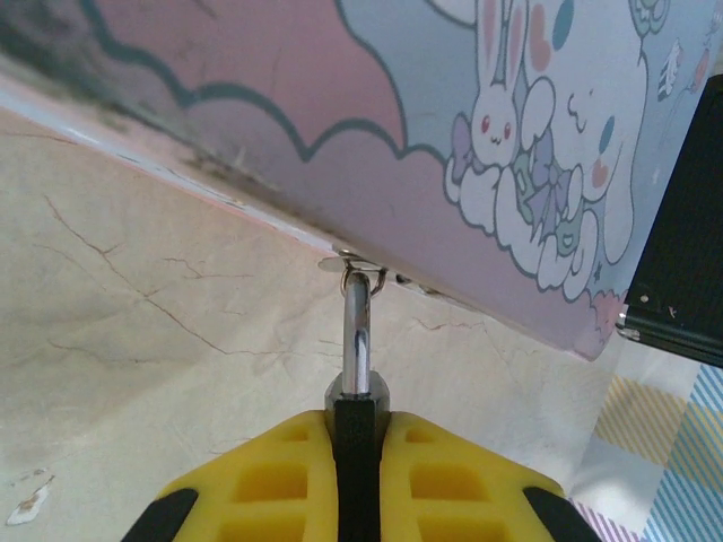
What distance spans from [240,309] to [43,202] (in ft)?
0.182

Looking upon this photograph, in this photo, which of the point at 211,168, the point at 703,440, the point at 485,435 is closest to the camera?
the point at 211,168

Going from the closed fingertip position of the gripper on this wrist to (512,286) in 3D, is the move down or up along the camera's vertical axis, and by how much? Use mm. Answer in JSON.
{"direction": "up", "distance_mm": 32}

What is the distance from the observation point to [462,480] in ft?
0.231

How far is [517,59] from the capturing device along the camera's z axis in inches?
2.82

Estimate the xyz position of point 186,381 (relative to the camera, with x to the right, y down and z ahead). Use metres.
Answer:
(-0.046, 0.030, 0.121)

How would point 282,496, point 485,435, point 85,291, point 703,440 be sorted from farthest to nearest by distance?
point 703,440
point 485,435
point 85,291
point 282,496

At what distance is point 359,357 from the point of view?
0.267 ft

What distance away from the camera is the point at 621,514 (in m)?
0.552

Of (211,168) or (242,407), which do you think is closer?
(211,168)

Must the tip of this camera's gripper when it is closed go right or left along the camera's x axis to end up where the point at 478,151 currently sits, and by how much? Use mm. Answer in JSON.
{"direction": "right", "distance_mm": 19}

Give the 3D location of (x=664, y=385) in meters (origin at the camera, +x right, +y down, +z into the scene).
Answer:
(0.397, 0.145, 0.563)

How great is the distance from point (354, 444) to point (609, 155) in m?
0.088

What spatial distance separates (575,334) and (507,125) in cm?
7.0

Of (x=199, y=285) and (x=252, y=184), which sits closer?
(x=252, y=184)

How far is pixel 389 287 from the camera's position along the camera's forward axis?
0.175 m

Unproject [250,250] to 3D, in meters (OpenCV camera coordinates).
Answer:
(-0.030, -0.006, 0.125)

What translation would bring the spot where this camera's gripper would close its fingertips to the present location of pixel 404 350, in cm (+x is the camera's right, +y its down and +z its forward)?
(2.1, -0.1, 10.1)

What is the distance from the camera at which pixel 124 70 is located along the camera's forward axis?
42 millimetres

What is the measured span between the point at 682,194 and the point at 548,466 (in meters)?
0.291

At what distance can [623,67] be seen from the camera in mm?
96

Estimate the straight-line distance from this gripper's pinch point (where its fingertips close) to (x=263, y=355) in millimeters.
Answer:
55

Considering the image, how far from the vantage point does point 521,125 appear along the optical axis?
0.077 metres

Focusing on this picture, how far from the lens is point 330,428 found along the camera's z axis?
0.080 m

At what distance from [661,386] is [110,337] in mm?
658

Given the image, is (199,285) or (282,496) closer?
(282,496)

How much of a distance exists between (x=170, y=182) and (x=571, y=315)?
10.5 centimetres
